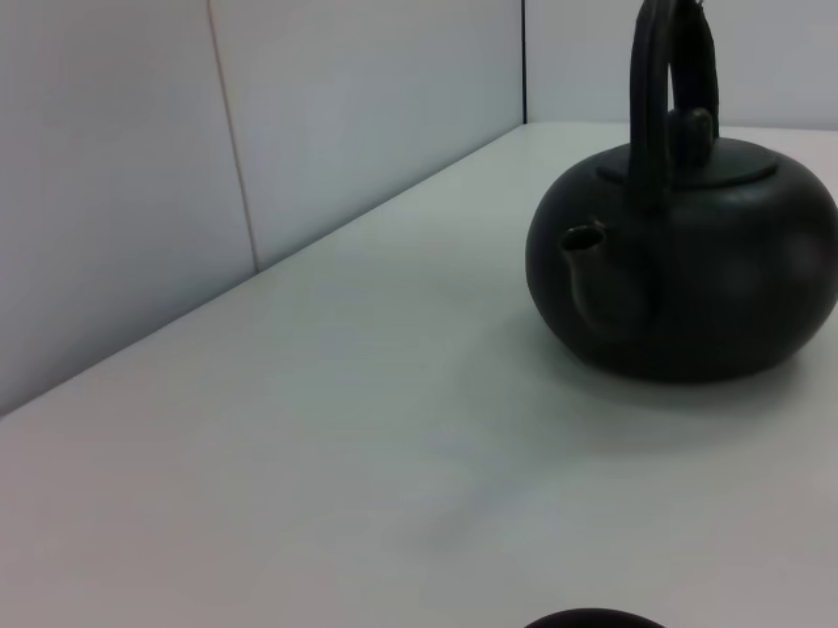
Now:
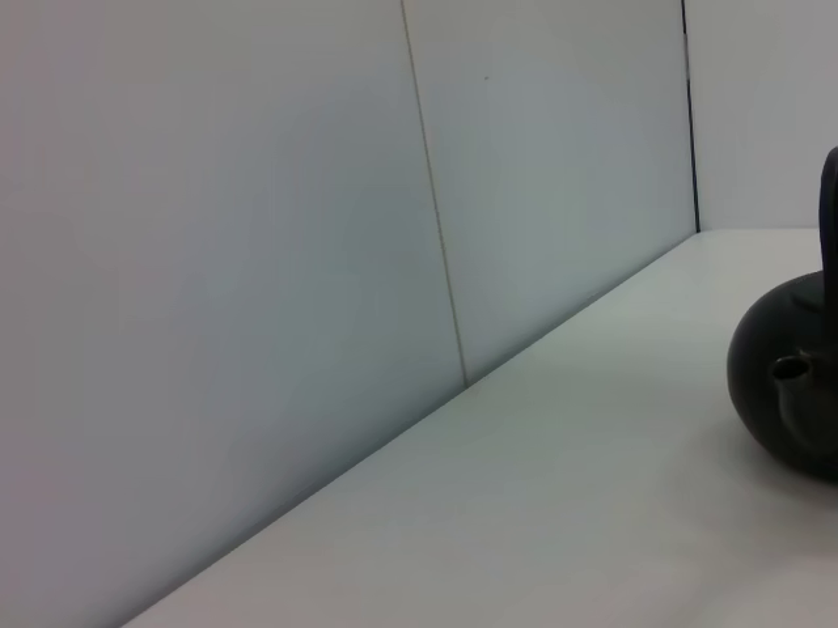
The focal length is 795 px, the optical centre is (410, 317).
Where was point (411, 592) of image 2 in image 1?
[143, 505]
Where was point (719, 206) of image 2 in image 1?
[545, 97]
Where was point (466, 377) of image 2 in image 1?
[258, 262]
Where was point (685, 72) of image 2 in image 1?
out of view
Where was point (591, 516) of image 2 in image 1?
[368, 413]
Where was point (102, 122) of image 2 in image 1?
out of view
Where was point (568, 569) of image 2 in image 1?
[333, 473]
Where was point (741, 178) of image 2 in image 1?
[569, 68]
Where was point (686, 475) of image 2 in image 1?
[477, 368]
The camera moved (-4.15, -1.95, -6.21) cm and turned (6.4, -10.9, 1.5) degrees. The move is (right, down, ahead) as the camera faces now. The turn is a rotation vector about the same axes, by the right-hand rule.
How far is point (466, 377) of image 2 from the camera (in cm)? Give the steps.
Match in image 1: (258, 262)
Lens distortion: small
Without the rotation = (258, 262) rotated by (-6.4, 10.9, -1.5) degrees = (411, 353)
Disparity in x = 411 - 466 = -55 px
Pixels from centre = 411 - 410 = 1 px
Depth = (focal length * move right - pixels from centre * move ahead) / disparity = (795 * (-4.15) - 1 * (-6.21)) / (-55) = (-3299.25 - (-6.21)) / (-55) = -3293.04 / (-55) = 59.9 cm
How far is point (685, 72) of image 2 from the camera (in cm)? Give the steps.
Match in image 1: out of view, so can't triangulate
Depth by eye ≈ 80.4 cm
